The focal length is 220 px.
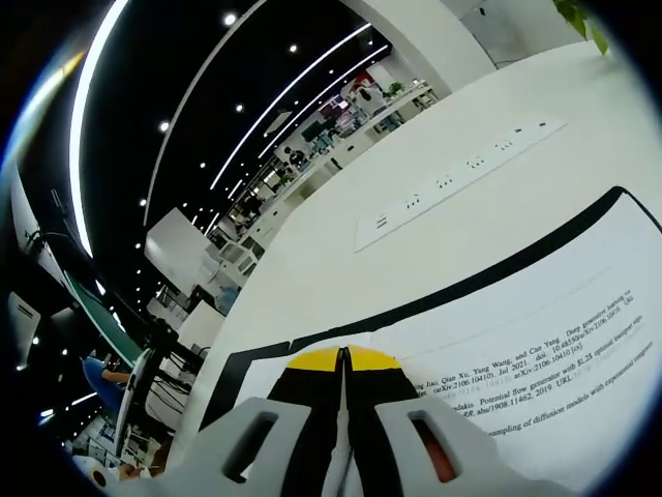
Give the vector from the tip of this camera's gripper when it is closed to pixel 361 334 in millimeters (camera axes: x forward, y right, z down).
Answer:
(14, 11, -8)

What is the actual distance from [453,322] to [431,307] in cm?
2.7

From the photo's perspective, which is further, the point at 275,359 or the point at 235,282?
the point at 235,282

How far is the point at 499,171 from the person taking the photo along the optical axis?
0.151 metres

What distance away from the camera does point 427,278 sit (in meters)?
0.143

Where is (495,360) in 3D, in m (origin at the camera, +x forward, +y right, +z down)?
(0.065, 0.065, 0.044)

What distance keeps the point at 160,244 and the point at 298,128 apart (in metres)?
4.430

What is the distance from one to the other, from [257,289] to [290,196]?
2.236m

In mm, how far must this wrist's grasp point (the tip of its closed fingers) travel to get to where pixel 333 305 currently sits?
80

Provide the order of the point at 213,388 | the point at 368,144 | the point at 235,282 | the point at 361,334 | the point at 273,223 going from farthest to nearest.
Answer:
the point at 235,282 > the point at 273,223 > the point at 368,144 > the point at 213,388 > the point at 361,334

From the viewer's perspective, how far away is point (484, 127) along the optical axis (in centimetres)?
22.2

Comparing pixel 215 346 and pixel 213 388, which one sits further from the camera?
pixel 215 346

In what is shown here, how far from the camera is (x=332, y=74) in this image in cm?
475.9

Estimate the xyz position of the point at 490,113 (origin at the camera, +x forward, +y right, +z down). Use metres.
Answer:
(0.238, 0.248, -0.230)

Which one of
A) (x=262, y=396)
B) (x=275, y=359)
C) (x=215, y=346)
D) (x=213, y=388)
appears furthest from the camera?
(x=215, y=346)

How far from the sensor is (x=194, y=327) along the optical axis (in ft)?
4.858

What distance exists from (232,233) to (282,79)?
12.528 feet

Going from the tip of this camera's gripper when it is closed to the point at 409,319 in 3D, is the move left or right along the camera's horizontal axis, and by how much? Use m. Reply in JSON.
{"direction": "right", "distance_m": 0.037}

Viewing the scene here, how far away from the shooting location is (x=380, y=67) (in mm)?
4819

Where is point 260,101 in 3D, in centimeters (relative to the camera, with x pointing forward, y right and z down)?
(373.4, -173.2, -333.4)

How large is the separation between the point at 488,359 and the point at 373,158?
22.23 inches

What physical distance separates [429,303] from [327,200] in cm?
49.0

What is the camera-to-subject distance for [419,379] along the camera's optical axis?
0.086 metres

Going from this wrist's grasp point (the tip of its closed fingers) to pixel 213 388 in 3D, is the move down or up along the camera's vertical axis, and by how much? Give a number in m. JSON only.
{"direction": "down", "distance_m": 0.159}

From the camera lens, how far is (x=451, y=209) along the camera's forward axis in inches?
6.82

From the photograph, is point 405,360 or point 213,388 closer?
point 405,360

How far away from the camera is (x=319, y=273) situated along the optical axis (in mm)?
280
